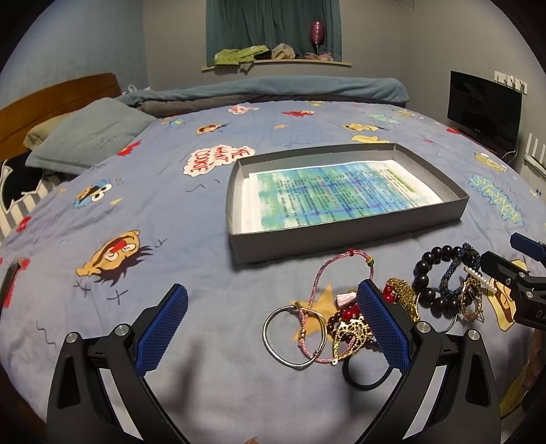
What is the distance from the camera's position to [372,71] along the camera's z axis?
173.3cm

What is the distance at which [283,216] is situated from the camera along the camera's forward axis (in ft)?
0.800

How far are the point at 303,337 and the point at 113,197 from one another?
0.415 meters

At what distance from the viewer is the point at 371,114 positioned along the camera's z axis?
2.309ft

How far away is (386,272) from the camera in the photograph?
16.8 cm

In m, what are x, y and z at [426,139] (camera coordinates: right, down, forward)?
(0.469, -0.264, 0.476)

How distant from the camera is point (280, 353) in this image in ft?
0.428

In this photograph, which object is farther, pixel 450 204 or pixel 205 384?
pixel 450 204

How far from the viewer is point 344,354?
0.123 meters

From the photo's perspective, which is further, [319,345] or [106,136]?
[106,136]

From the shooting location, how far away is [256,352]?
131 millimetres

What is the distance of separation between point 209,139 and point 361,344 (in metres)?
0.574

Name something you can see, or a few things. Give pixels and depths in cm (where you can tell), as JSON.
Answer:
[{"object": "folded blanket", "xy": [273, 89], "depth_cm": 100.1}, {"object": "shallow grey box", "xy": [348, 236], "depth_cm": 18.5}, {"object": "gold filigree pendant", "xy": [351, 333], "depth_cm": 13.2}, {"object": "wooden headboard", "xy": [51, 96]}, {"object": "pink cord bracelet", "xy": [319, 273]}, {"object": "silver bangle", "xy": [273, 345]}]

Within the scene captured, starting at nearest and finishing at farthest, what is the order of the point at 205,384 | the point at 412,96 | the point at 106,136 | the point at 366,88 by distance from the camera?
the point at 205,384, the point at 106,136, the point at 366,88, the point at 412,96

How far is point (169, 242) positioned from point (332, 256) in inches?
7.22

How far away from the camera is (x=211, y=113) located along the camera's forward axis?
33.44 inches

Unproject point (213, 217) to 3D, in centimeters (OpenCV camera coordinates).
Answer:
(-7.5, -1.1, 25.8)

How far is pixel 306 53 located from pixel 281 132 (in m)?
2.419
